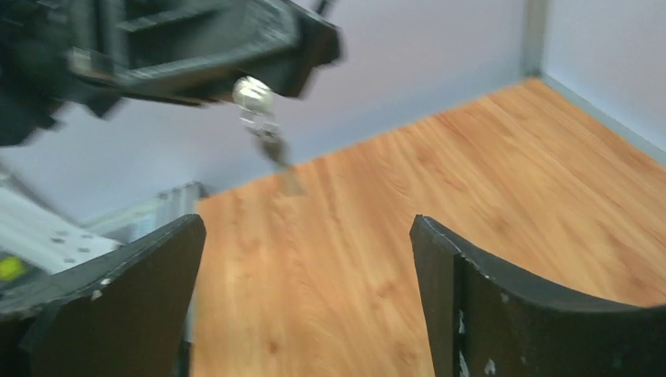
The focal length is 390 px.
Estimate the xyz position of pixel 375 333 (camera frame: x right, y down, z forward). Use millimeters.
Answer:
(52, 181, 496)

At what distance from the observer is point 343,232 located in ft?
2.04

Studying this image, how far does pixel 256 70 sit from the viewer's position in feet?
0.49

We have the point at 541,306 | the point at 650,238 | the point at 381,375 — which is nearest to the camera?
the point at 541,306

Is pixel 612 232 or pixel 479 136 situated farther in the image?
pixel 479 136

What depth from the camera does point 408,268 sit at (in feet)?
1.80

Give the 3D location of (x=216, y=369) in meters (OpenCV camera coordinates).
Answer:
(-0.153, 0.238, 0.514)

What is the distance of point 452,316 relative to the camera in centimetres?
10.2

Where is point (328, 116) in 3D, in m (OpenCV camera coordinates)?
(-0.010, -0.144, 0.776)

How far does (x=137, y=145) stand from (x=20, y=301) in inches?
28.96

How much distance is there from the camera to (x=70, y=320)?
7.1cm

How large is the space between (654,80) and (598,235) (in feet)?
0.81

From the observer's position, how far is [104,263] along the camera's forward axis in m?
0.10

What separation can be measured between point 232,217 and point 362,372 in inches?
14.34

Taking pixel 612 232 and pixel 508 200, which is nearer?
pixel 612 232

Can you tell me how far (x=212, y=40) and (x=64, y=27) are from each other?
0.12m

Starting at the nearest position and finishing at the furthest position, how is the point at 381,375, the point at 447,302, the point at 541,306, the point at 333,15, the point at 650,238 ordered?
the point at 541,306, the point at 447,302, the point at 381,375, the point at 650,238, the point at 333,15

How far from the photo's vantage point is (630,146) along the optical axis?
598 mm

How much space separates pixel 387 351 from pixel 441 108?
1.744 feet

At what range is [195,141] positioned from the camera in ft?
2.46

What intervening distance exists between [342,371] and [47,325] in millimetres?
457

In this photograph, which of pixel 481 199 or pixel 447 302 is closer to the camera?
pixel 447 302

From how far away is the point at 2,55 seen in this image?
0.22 metres
